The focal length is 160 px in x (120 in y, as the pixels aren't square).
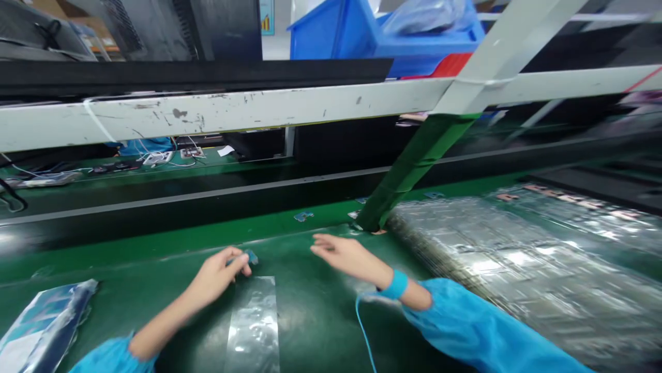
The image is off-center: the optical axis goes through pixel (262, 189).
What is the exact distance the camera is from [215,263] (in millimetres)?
301

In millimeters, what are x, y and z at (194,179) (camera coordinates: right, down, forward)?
(-527, -104, 1280)

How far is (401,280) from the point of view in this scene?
26.1cm

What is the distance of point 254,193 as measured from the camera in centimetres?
104.6

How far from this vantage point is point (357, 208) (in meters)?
0.595

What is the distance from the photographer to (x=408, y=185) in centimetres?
34.8

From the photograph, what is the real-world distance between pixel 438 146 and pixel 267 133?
2.494 ft

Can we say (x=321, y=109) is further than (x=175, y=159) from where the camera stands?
No

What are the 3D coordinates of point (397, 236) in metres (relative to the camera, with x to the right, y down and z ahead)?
(0.394, 0.181, 0.480)

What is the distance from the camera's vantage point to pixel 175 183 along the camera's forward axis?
54.29 inches

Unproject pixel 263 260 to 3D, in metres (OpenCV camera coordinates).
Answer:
(0.002, 0.252, 0.443)

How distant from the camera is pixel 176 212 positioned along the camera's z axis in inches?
37.62

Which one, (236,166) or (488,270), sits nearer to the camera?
(488,270)

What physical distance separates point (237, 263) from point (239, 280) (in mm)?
123

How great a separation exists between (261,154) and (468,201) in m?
0.850

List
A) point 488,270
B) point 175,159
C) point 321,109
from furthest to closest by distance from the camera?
point 175,159 → point 488,270 → point 321,109

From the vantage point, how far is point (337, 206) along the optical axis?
0.609 metres

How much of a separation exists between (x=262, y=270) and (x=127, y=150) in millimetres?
1736

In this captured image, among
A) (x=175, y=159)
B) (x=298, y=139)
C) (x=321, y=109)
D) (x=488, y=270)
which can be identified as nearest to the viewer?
(x=321, y=109)

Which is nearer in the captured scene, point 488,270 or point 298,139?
point 488,270

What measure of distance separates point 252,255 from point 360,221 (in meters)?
0.356

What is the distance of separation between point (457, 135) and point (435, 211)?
346 millimetres

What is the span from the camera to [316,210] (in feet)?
1.958
